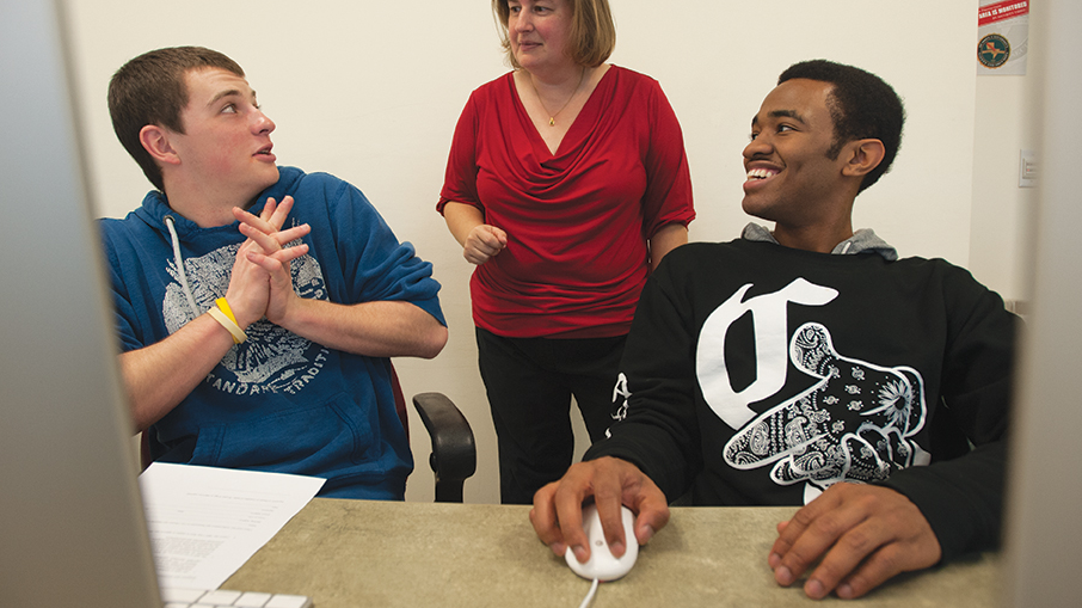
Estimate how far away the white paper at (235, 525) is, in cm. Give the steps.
Edges: (139, 481), (324, 481)
Real size: about 22.0 cm
Size in the image = 324 - 139 = 185 px
Focal length: about 600 px
Depth = focal length * real size / size in the image = 600 * 22.0 / 185 = 71.4 cm
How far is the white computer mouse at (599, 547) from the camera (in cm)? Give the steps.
Edges: (594, 504), (594, 579)
Real size: about 7.0 cm
Size in the image = 579 - 504 = 75 px
Depth = focal length * real size / size in the image = 600 * 7.0 / 75 = 56.0 cm
